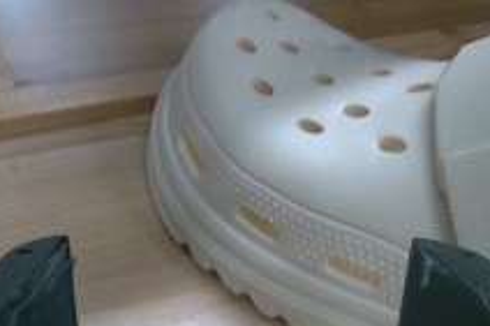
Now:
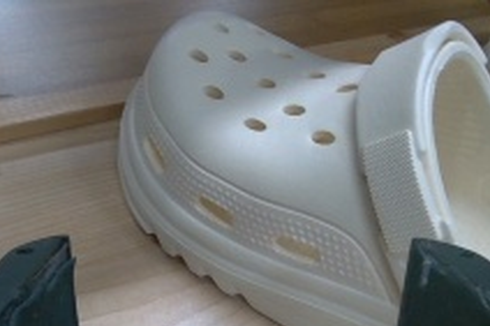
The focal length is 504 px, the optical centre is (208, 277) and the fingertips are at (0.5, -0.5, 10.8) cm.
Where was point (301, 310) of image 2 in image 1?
out of view
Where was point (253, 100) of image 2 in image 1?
[307, 98]
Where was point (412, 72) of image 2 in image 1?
out of view
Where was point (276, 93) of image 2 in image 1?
[334, 91]
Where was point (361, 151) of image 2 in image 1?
[442, 163]
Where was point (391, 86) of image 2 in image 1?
[482, 87]
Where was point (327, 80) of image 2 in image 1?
[394, 78]
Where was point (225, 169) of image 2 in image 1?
[273, 176]
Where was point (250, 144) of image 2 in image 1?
[305, 148]
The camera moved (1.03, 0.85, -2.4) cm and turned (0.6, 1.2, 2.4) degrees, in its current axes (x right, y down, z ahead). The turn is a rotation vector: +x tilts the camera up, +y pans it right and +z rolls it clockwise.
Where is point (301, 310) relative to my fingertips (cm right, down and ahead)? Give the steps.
Same point in image 1: out of view, so can't triangulate
Depth by eye ≈ 20.1 cm
Right of the camera = (x - centre x) * depth / focal length = (301 - 208) * 20.1 / 504 = 3.7 cm
Down from the camera = (y - centre y) * depth / focal length = (310 - 277) * 20.1 / 504 = 1.3 cm
From the fingertips = (right, down, depth) - fingertips = (3.7, 1.3, 20.1) - (0.5, -0.5, 10.8) = (3.2, 1.8, 9.3) cm
Between the fingers? no
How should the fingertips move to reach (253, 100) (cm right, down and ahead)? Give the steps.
Same point in image 1: (307, 98)
Lens distortion: small
Without the rotation = (307, 98) rotated by (-0.6, -1.2, -2.4) degrees = (288, 101)
Shift in x = 288 - 253 = 35 px
Pixels from centre = 288 - 208 = 80 px
Depth = (focal length * move right - pixels from centre * move ahead) / shift = (504 * 1.03 - 80 * (-2.4)) / 35 = (519.12 - (-192)) / 35 = 711.12 / 35 = 20.3 cm
Right of the camera = (x - centre x) * depth / focal length = (253 - 208) * 20.3 / 504 = 1.8 cm
Down from the camera = (y - centre y) * depth / focal length = (100 - 277) * 20.3 / 504 = -7.1 cm
From the fingertips = (right, down, depth) - fingertips = (1.8, -7.1, 20.3) - (0.5, -0.5, 10.8) = (1.3, -6.6, 9.5) cm
Between the fingers? no
